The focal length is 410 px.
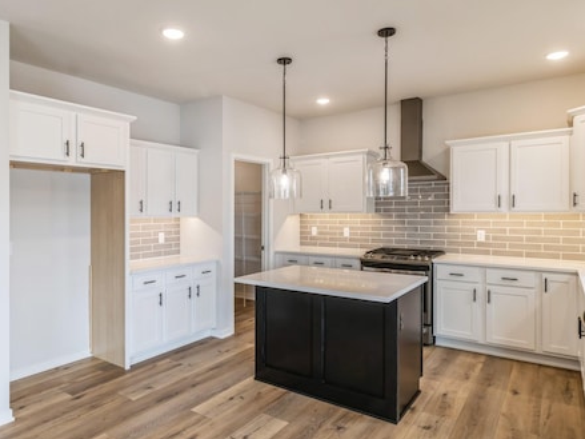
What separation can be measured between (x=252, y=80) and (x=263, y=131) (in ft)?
3.82

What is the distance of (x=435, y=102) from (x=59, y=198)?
13.7 feet

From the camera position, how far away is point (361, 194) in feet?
16.6

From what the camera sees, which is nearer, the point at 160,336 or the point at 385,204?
the point at 160,336

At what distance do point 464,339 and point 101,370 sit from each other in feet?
11.5

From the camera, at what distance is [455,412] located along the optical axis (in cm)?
299

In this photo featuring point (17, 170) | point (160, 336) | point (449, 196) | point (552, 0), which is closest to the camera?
point (552, 0)

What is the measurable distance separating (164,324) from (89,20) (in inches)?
107

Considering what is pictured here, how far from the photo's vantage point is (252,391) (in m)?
3.25

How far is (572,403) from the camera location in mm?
3177

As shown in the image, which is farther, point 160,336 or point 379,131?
point 379,131

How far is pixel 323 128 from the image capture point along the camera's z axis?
19.0 feet

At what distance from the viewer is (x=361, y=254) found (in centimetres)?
499

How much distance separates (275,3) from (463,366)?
11.3ft

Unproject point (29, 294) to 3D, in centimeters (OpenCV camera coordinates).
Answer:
(-232, 66, 349)

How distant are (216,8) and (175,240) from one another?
292 centimetres

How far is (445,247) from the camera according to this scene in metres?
4.90

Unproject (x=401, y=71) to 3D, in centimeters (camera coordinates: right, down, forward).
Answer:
(101, -138, 393)

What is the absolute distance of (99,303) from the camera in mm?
3876

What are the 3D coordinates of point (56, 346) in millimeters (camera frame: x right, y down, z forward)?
(-2197, 1177, 3690)

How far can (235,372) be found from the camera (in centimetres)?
362

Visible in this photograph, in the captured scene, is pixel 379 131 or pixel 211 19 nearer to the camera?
pixel 211 19

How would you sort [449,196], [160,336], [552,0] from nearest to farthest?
[552,0] < [160,336] < [449,196]
